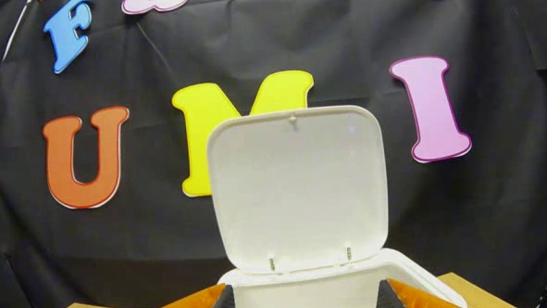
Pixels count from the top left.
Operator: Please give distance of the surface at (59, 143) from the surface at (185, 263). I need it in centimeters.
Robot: 47.0cm
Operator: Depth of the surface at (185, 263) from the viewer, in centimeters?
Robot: 58.1cm
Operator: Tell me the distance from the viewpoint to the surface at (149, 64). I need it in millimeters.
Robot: 665mm
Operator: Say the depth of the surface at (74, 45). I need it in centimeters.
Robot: 65.9cm
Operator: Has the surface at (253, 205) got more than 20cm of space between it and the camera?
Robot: yes
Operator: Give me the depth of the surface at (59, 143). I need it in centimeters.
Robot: 62.1cm
